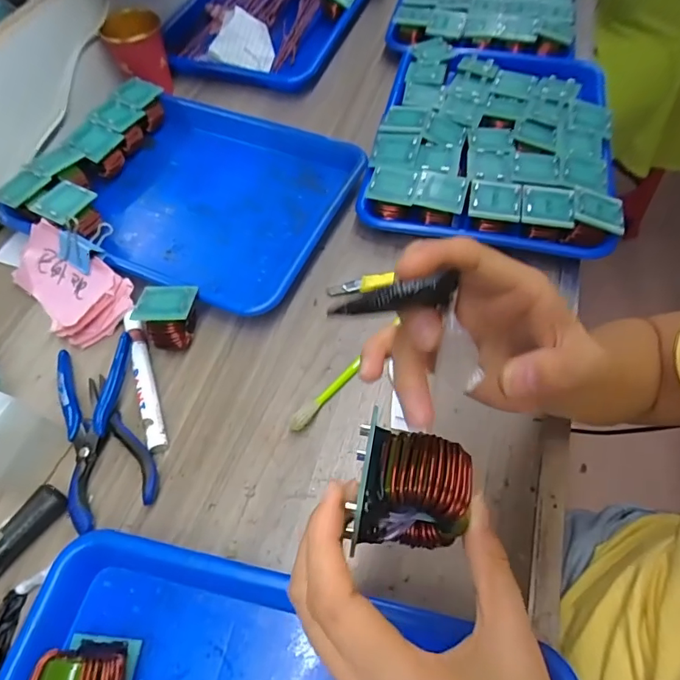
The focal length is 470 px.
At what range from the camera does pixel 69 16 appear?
1.782 ft

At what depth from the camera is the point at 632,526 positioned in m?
0.431

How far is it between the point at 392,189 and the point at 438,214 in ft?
0.168

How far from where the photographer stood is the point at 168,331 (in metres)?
0.392

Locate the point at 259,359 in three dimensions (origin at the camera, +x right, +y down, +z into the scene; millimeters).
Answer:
(-71, 17, 416)

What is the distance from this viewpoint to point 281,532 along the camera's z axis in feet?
1.114

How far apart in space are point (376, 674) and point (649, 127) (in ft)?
3.764

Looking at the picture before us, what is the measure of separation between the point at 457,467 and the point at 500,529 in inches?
7.64

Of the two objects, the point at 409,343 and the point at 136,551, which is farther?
the point at 136,551

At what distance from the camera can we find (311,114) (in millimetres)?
679

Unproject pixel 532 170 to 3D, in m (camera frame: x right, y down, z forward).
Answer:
(0.189, -0.166, 0.464)

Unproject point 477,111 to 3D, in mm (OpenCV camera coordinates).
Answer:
(152, -253, 523)

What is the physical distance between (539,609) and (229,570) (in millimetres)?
204

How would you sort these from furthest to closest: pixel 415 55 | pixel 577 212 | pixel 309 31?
pixel 309 31 > pixel 415 55 > pixel 577 212

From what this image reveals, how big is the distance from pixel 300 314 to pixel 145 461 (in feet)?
0.589

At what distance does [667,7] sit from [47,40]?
1.095 meters

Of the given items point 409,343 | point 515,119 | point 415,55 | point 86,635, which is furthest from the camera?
point 415,55

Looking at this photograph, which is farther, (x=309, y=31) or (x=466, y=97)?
(x=309, y=31)

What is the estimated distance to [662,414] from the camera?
36.7 cm

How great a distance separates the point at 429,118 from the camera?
510mm

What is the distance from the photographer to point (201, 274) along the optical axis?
1.516 ft

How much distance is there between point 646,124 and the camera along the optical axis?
948 mm
